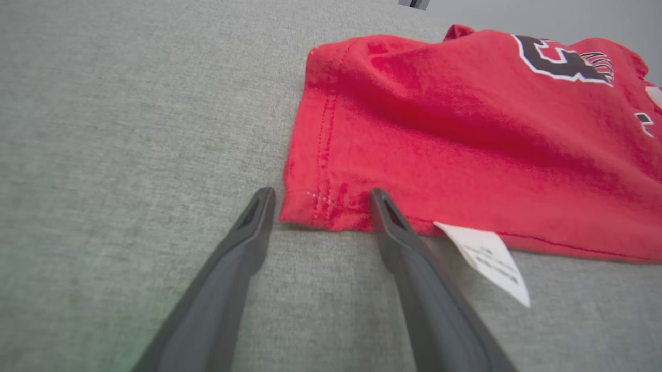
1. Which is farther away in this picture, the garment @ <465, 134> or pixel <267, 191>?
the garment @ <465, 134>
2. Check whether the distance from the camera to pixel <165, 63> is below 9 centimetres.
no
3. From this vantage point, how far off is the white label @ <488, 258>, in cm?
roughly 8.6 centimetres
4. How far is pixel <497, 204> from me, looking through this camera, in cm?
roughly 11.4 centimetres
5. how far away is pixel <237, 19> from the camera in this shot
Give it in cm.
roughly 17.7 centimetres
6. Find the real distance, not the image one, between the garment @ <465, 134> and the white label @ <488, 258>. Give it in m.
roughly 0.068 metres
